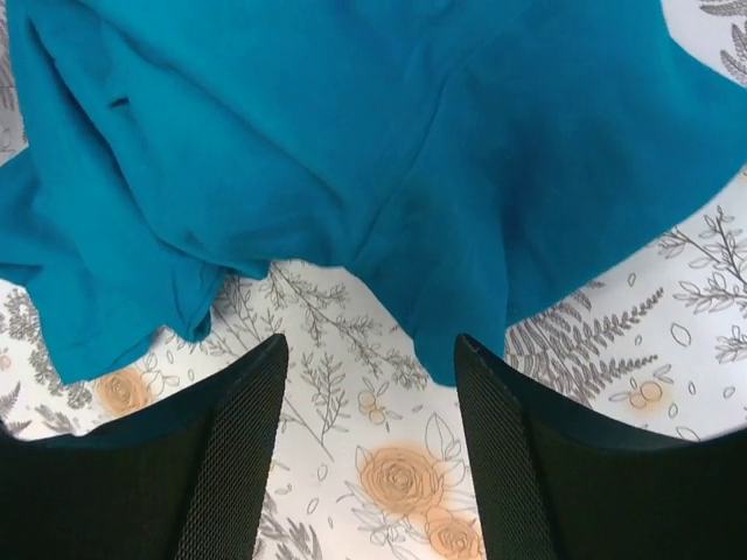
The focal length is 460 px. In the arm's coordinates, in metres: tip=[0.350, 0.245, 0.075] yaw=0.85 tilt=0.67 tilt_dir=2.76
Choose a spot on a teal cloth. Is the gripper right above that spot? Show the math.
Teal cloth: at (473, 154)
Spot straight below the gripper: (406, 296)
Offset right in the image ≈ 0.029 m
Offset up in the image ≈ 0.060 m
Image right, in the arm's axes = (cos(yaw), sin(yaw)) = (cos(0.85), sin(0.85)) = (0.660, 0.751)
Image up, in the arm's axes = (-sin(yaw), cos(yaw)) = (-0.751, 0.660)
Move = offset right × image right + offset up × image up = 0.029 × (0.660, 0.751) + 0.060 × (-0.751, 0.660) = (-0.026, 0.061) m
Goal = tip + move = (0.350, 0.245) + (-0.026, 0.061) = (0.324, 0.306) m
Length of the move = √((-0.026)² + 0.061²) = 0.066 m
Lined up (within 0.02 m)? 0.066 ≥ 0.02, so no
